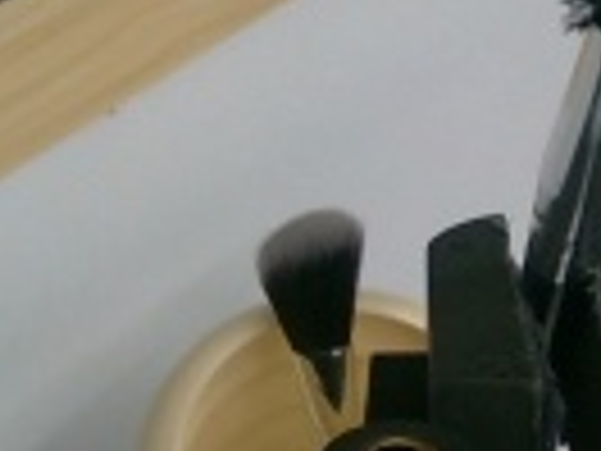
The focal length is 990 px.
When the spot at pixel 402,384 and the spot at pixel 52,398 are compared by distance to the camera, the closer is the spot at pixel 402,384.
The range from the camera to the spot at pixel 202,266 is 379 millimeters.
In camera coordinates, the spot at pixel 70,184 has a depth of 398 millimeters.
